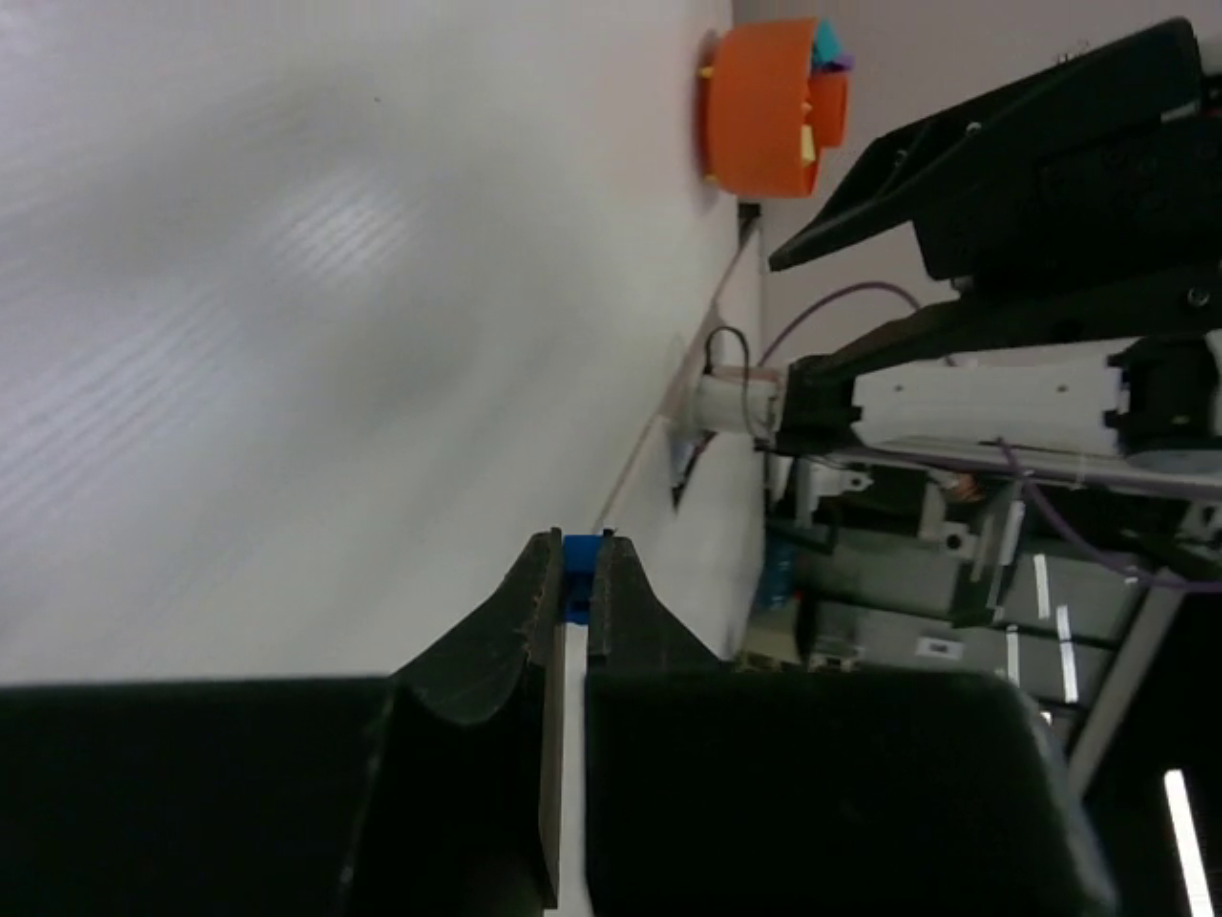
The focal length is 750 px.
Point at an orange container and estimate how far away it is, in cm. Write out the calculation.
Position in the image: (760, 58)
Opposite edges: (707, 106), (802, 106)
Size in pixels = 802 - 707 = 95 px
True size ≈ 8.1 cm
Depth = focal length · true size / size in pixels = 750 · 8.1 / 95 = 63.9 cm
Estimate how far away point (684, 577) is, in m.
0.791
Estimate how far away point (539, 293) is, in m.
0.414
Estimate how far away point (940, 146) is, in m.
0.260
